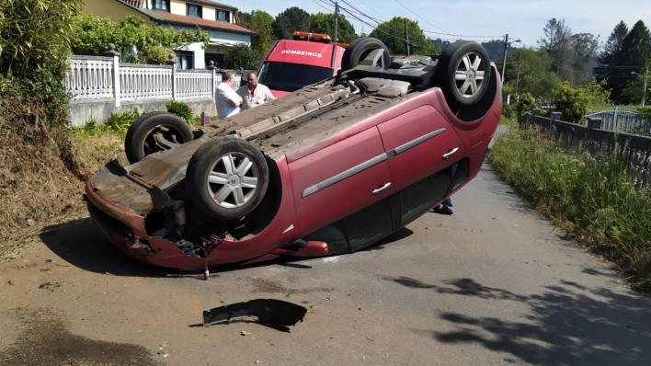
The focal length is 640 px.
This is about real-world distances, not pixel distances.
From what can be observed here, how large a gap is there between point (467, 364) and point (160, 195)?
3000mm

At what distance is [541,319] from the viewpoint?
550cm

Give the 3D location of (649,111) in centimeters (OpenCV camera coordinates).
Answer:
(895, -197, 1736)

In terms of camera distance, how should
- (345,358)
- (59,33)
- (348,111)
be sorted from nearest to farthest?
(345,358) < (348,111) < (59,33)

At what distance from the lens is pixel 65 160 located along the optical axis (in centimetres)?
895

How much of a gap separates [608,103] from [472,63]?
32.0 meters

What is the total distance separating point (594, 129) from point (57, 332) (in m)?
10.1

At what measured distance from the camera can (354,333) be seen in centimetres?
506

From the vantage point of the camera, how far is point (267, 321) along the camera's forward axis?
5.13m

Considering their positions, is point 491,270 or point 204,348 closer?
point 204,348

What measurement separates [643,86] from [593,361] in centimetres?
8173

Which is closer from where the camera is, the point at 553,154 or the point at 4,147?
the point at 4,147

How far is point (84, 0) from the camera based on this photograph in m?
8.99

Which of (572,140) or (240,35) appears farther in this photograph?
(240,35)

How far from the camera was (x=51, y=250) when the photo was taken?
6.42 m

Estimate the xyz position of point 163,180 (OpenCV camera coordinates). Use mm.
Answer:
(-1507, -21, 5943)

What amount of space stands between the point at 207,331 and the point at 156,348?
474 millimetres

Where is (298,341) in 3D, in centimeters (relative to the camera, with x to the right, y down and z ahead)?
(-21, 121, 484)

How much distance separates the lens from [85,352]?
4418 mm

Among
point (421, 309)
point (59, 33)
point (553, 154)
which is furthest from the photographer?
point (553, 154)

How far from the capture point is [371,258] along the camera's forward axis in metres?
7.11

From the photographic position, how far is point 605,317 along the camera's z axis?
565 centimetres

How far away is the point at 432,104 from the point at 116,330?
3919 millimetres
